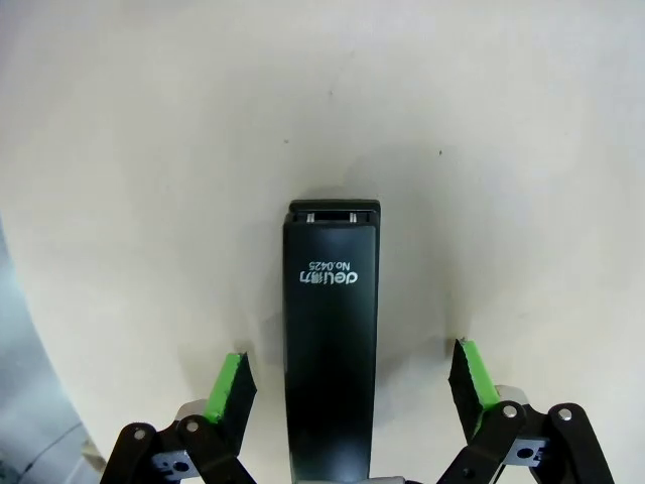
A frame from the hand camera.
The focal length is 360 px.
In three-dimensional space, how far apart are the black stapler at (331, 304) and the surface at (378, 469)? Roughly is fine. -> 14 centimeters.
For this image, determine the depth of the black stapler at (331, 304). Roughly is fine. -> 10 centimeters.
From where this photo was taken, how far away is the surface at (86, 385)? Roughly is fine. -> 18 centimeters.
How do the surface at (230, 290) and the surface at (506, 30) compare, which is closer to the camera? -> The surface at (506, 30).
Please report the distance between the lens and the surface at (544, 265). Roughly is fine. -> 14 centimeters.
